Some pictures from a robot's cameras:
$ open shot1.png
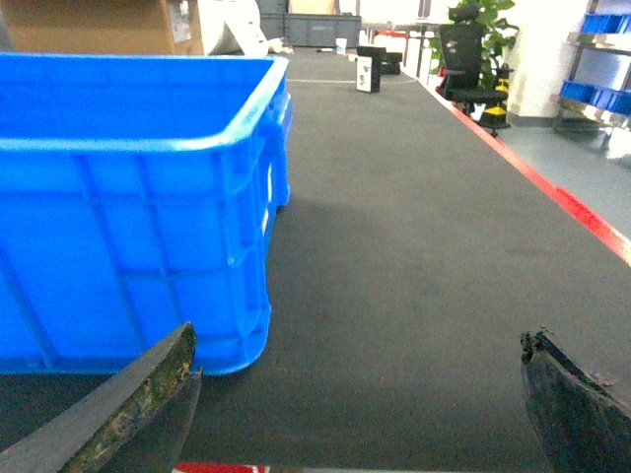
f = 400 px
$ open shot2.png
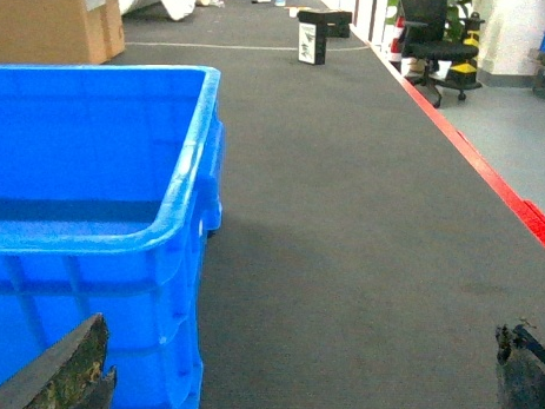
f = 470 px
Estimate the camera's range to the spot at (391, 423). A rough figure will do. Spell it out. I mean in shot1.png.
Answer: Two hundred fifty-eight millimetres.
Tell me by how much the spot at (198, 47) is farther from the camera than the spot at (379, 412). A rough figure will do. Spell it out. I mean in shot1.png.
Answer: Nine hundred sixty-three millimetres.
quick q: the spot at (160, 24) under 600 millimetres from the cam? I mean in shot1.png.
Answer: No.
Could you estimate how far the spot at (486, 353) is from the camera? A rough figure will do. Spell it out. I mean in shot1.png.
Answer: Three hundred one millimetres.
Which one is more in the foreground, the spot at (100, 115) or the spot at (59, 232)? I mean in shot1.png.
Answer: The spot at (59, 232).
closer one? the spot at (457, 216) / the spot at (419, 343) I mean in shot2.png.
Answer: The spot at (419, 343).
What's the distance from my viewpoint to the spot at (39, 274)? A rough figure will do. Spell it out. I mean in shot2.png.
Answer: Two hundred nineteen millimetres.
